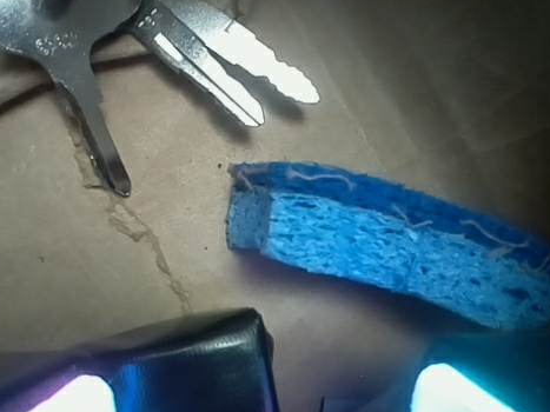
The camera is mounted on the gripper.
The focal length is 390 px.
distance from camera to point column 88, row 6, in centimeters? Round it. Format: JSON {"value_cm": 8}
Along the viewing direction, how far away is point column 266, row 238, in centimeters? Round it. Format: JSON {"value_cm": 7}
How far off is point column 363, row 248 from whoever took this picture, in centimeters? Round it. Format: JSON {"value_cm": 7}
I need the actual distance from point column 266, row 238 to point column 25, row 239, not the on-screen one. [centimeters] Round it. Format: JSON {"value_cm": 5}
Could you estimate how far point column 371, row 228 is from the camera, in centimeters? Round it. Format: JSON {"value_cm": 7}
